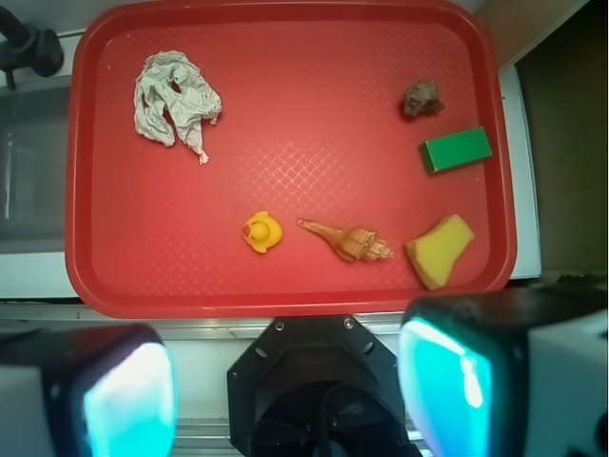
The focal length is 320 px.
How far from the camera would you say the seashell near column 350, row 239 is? 27.1 cm
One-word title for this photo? Assortment
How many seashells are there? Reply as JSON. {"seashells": 1}
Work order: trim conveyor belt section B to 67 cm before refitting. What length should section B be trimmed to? 67 cm
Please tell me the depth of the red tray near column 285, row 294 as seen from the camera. 28.4 cm
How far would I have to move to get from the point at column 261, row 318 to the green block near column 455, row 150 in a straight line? 23.5 cm
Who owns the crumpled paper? Can't tell from the photo
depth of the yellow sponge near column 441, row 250 27.4 cm
